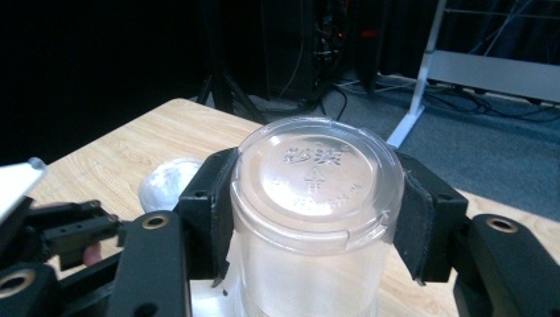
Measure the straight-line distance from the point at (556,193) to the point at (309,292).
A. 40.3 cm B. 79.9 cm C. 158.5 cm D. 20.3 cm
C.
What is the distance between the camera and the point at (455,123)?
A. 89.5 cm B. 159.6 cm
B.
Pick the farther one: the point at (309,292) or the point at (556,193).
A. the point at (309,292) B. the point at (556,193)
B.
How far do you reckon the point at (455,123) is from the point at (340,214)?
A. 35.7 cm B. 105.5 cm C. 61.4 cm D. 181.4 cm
D.
